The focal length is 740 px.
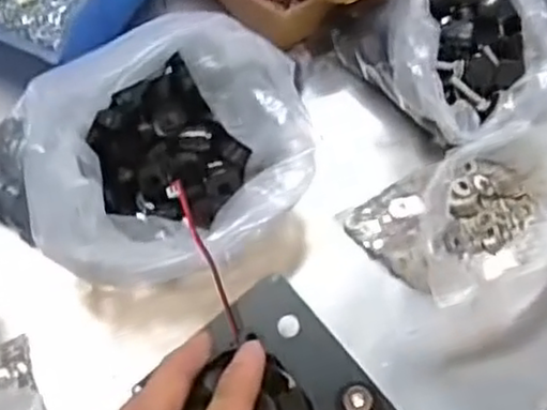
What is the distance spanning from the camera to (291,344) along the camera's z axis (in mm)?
345

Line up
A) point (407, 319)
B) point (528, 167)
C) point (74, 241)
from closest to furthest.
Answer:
1. point (74, 241)
2. point (407, 319)
3. point (528, 167)

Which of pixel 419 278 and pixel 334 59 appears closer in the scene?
pixel 419 278

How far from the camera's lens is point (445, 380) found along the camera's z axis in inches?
14.30

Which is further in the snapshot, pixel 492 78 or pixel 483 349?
pixel 492 78

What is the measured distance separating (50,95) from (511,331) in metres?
0.25

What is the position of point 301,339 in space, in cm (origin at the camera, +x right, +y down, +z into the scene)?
(1.3, 6.2, 34.5)

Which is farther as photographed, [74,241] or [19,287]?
[19,287]

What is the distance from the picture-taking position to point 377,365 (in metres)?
0.37

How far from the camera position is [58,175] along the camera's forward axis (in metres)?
0.34

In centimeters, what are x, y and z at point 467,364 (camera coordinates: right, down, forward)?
(9.4, 7.8, 36.7)

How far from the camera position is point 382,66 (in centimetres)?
41.9

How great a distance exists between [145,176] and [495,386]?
8.00 inches

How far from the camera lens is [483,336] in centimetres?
36.6

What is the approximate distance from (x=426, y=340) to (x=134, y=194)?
0.556 feet

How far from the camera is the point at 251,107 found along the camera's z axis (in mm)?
388

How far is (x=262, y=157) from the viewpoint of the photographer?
388mm

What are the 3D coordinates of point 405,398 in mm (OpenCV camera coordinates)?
(63, 93, 363)

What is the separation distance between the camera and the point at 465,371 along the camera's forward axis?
36.5 centimetres

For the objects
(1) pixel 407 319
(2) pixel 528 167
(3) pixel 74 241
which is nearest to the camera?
(3) pixel 74 241

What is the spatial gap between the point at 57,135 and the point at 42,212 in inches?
1.42

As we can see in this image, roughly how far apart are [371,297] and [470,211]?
0.07 meters

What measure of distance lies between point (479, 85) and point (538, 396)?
17.6cm
